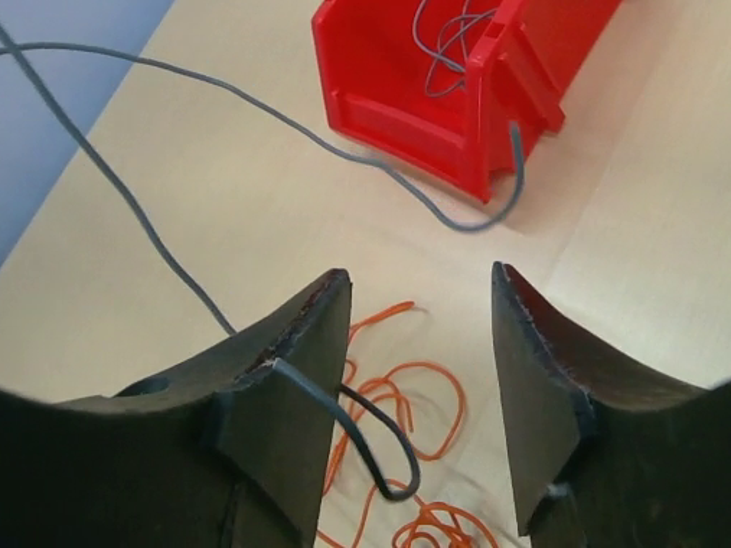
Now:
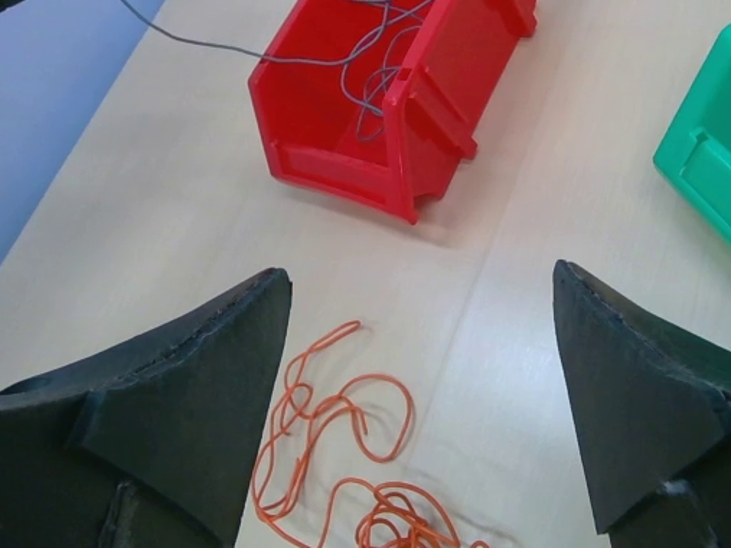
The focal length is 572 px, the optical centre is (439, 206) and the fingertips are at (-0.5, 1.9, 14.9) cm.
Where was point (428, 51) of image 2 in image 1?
[526, 4]
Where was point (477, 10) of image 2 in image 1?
out of view
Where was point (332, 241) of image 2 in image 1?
[390, 207]
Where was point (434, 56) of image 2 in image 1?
[531, 11]
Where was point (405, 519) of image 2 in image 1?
[449, 536]
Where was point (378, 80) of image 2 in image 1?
[455, 28]
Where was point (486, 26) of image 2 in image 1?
out of view
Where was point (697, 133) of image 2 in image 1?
out of view
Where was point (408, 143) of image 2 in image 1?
[490, 111]
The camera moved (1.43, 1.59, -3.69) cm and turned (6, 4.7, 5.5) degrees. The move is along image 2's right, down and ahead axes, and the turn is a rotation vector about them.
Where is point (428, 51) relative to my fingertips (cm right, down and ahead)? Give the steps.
Match in image 1: (526, 4)
Lens distortion: small
Corrected for the turn = (526, 4) rotated by (-6, -4.7, -5.5) degrees = (460, 66)
Shift in x = 460 − 428 = 32 px
Pixels from centre = 460 − 439 = 21 px
Depth = (focal length × move right − pixels from centre × move ahead) / shift = (572 × 1.43 − 21 × (-3.69)) / 32 = (817.96 − (-77.49)) / 32 = 895.45 / 32 = 28.0 cm
Right of the camera = (x − centre x) × depth / focal length = (428 − 439) × 28.0 / 572 = -0.5 cm
Down from the camera = (y − centre y) × depth / focal length = (51 − 206) × 28.0 / 572 = -7.6 cm
Offset = (right, down, depth) − fingertips = (-0.5, -7.6, 28.0) − (-0.5, 1.9, 14.9) = (0.0, -9.5, 13.1) cm
Between the fingers? no
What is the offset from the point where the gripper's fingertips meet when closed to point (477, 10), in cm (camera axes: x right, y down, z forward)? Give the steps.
Match in image 1: out of view, so can't triangulate
Estimated depth ≈ 30.7 cm
Right of the camera = (x − centre x) × depth / focal length = (477 − 439) × 30.7 / 572 = 2.0 cm
Down from the camera = (y − centre y) × depth / focal length = (10 − 206) × 30.7 / 572 = -10.5 cm
Offset = (right, down, depth) − fingertips = (2.0, -10.5, 30.7) − (-0.5, 1.9, 14.9) = (2.5, -12.4, 15.8) cm
Between the fingers? no
